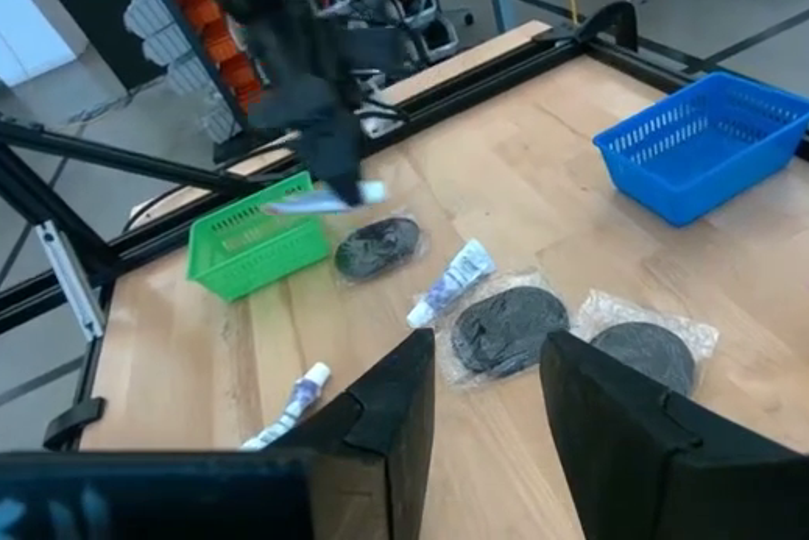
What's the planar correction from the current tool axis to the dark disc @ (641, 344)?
13.9 cm to the right, 13.0 cm down
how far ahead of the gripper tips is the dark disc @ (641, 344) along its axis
22.9 cm
